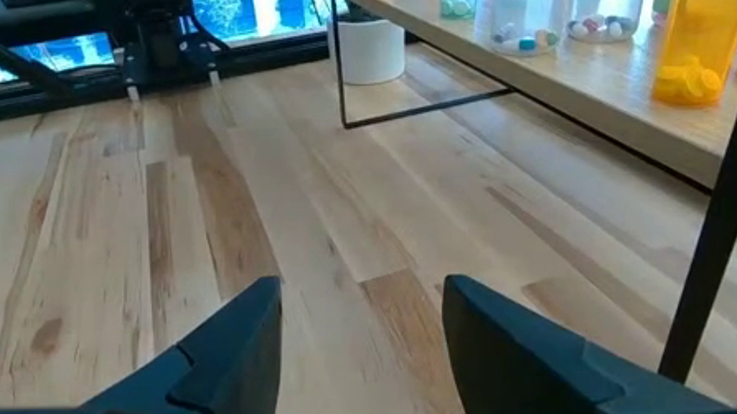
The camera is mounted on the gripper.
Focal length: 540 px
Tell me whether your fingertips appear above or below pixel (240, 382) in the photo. The fingertips appear above pixel (240, 382) in the photo.
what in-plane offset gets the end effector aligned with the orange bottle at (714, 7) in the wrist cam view Go 5 inches right and 2 inches up.
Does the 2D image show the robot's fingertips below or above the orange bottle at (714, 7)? In the 2D image, the robot's fingertips are below the orange bottle at (714, 7).
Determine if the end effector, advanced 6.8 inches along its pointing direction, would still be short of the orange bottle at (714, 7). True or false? False.
